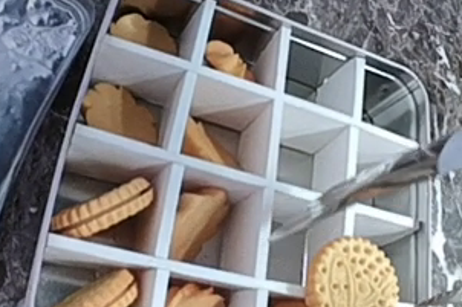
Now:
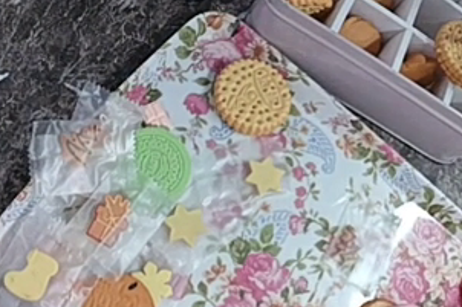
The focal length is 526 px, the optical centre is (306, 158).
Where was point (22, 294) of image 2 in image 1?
out of view
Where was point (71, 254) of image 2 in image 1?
out of view
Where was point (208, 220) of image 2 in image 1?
out of view
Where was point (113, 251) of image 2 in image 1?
out of view
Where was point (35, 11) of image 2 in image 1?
out of view
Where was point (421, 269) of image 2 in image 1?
out of view
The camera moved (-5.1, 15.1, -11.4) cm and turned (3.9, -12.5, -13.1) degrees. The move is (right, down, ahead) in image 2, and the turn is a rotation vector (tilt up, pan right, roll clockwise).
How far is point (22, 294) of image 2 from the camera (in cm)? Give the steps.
Match in image 1: out of view, so can't triangulate
Depth ≈ 22.0 cm
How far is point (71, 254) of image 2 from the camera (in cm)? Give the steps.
Match in image 1: out of view, so can't triangulate
Depth ≈ 24.1 cm
